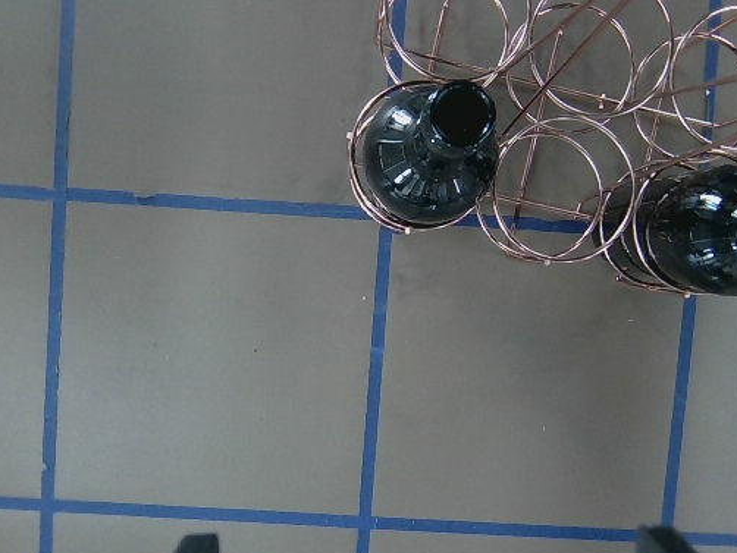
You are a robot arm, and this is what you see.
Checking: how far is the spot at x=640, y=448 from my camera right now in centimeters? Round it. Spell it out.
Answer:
fifty-three centimetres
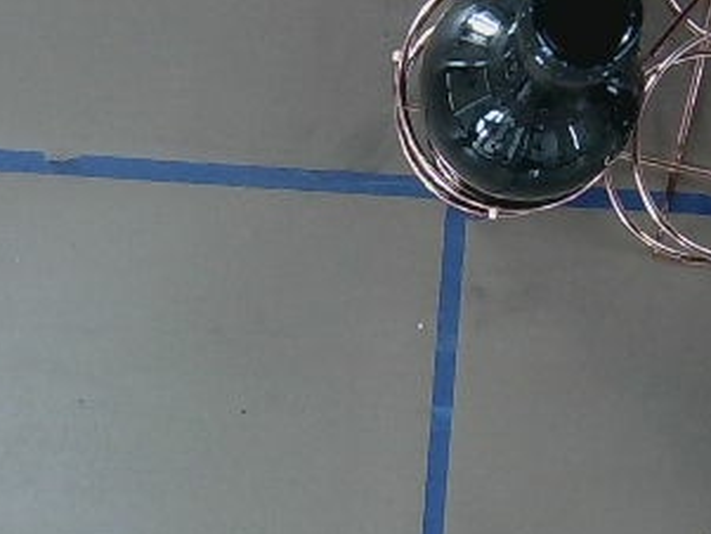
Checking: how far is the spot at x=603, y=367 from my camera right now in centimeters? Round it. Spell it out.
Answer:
fifty centimetres
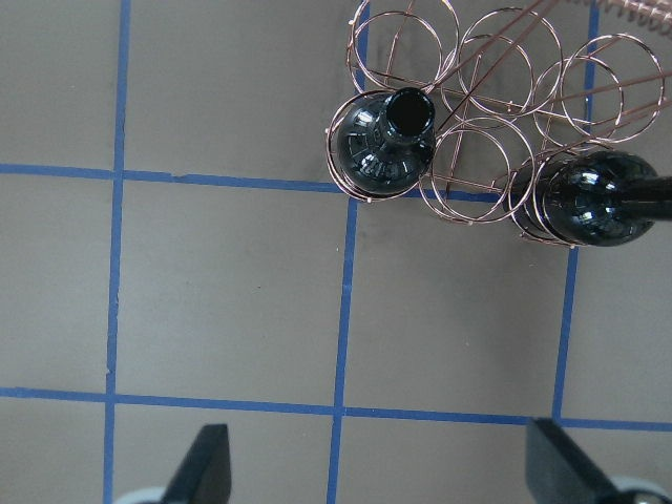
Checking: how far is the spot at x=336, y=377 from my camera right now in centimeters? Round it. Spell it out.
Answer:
fifty-two centimetres
